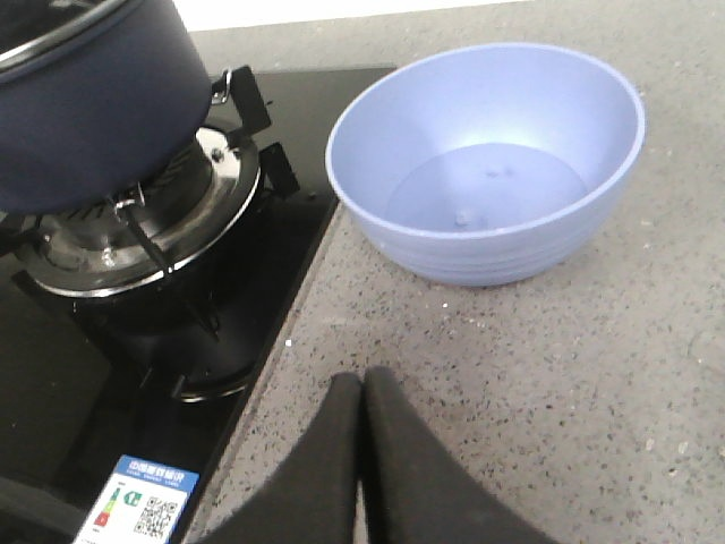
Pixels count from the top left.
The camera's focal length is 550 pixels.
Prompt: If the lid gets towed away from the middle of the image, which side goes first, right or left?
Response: Left

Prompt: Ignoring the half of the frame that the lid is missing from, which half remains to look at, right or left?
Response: Left

